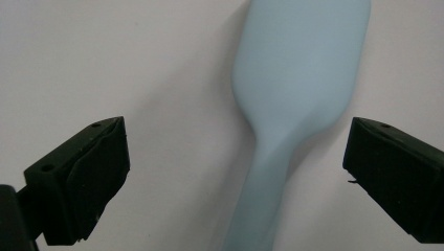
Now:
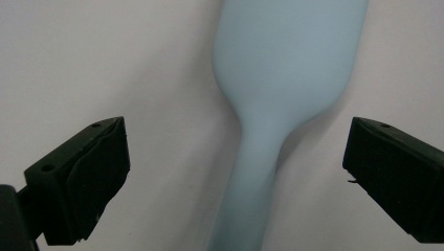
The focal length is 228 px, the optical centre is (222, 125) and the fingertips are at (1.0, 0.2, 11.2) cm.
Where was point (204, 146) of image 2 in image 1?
[220, 155]
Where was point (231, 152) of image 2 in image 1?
[245, 161]
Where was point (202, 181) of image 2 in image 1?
[216, 187]
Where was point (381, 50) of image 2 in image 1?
[381, 75]
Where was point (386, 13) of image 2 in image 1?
[384, 43]
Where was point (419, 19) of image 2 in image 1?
[414, 50]
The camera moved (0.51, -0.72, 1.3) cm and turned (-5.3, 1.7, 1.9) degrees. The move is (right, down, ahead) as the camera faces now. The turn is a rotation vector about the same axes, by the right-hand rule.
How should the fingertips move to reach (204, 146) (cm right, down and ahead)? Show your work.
In image 1: (220, 155)
Lens distortion: small
With the camera's turn undone = (220, 155) rotated by (5.3, -1.7, -1.9) degrees = (214, 134)
Parallax in y = 134 - 146 = -12 px
Pixels from centre = 134 - 125 = 9 px
Depth = (focal length * move down - pixels from centre * move ahead) / parallax = (228 * (-0.72) - 9 * 1.3) / (-12) = (-164.16 - 11.7) / (-12) = -175.86 / (-12) = 14.7 cm
Right of the camera = (x - centre x) * depth / focal length = (204 - 222) * 14.7 / 228 = -1.2 cm
Down from the camera = (y - centre y) * depth / focal length = (146 - 125) * 14.7 / 228 = 1.4 cm
Offset = (right, down, depth) - fingertips = (-1.2, 1.4, 14.7) - (1.0, 0.2, 11.2) = (-2.2, 1.2, 3.5) cm
Is that point where the fingertips would close? no
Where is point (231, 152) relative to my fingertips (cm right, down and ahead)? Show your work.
In image 1: (245, 161)
Lens distortion: small
With the camera's turn undone = (245, 161) rotated by (5.3, -1.7, -1.9) degrees = (239, 139)
Parallax in y = 139 - 152 = -13 px
Pixels from centre = 139 - 125 = 14 px
Depth = (focal length * move down - pixels from centre * move ahead) / parallax = (228 * (-0.72) - 14 * 1.3) / (-13) = (-164.16 - 18.2) / (-13) = -182.36 / (-13) = 14.0 cm
Right of the camera = (x - centre x) * depth / focal length = (231 - 222) * 14.0 / 228 = 0.6 cm
Down from the camera = (y - centre y) * depth / focal length = (152 - 125) * 14.0 / 228 = 1.7 cm
Offset = (right, down, depth) - fingertips = (0.6, 1.7, 14.0) - (1.0, 0.2, 11.2) = (-0.4, 1.5, 2.8) cm
Is that point where the fingertips would close? no
